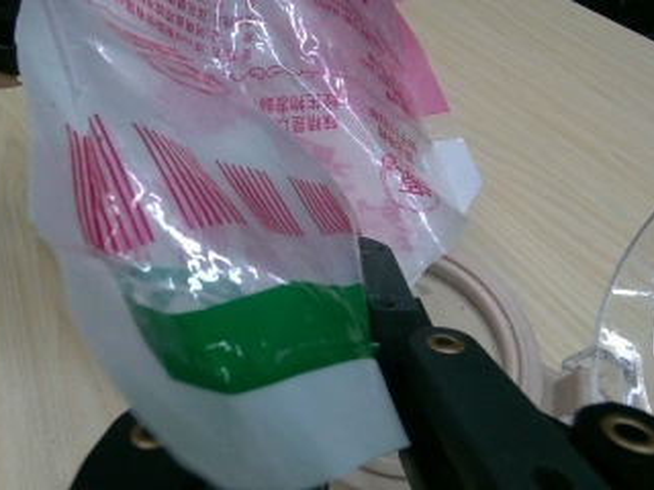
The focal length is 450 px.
Input: Estimate, in the real 3D scene, the distance from the point at [35, 241] to the round container near [489, 297]. Answer in millimeters. Reply in plain English.
Output: approx 246 millimeters
Input: What distance is the round container near [489, 297] from the camera at (millimeters)? Reply in plain English.
Output: It's roughly 136 millimeters from the lens.
Input: Camera distance of the point at [608, 45] (millimeters)? Reply in plain English.
Output: Roughly 414 millimeters.
Input: What's the camera's distance to the point at [556, 129] (millimeters)? Reply in plain English.
Output: 335 millimeters or so.
